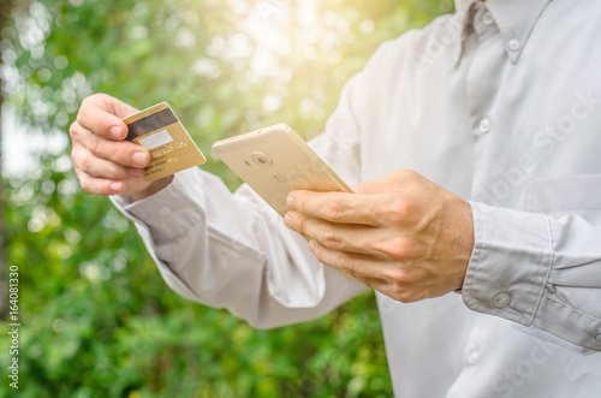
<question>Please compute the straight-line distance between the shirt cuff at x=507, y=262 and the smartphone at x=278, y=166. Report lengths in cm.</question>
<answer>22.0</answer>
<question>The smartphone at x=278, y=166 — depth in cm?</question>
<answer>72.3</answer>
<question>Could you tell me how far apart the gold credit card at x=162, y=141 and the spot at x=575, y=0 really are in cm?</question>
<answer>45.5</answer>
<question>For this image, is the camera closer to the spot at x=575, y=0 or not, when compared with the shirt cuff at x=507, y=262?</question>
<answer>No</answer>
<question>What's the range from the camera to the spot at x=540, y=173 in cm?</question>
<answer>83.8</answer>
